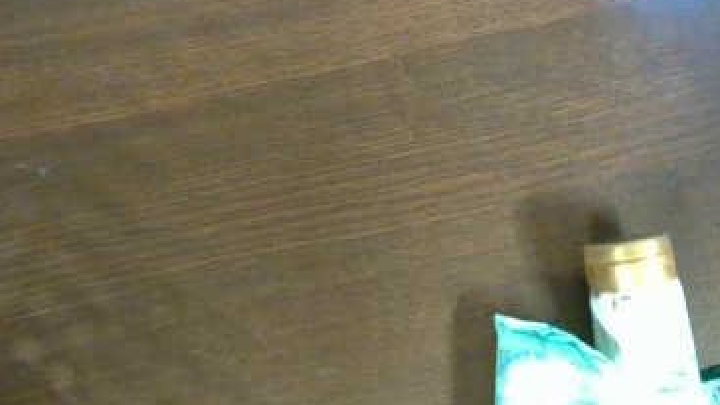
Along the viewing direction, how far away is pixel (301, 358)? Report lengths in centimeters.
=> It's 38.7 centimetres away.
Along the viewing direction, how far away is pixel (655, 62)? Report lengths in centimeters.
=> It's 40.4 centimetres away.
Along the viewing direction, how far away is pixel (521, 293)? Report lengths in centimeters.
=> It's 39.0 centimetres away.
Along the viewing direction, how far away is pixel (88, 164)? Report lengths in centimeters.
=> It's 40.1 centimetres away.
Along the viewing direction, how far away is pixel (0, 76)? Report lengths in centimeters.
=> It's 40.7 centimetres away.
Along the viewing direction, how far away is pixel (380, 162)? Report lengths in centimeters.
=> It's 39.9 centimetres away.
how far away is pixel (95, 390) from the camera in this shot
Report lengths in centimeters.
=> The depth is 38.6 centimetres.
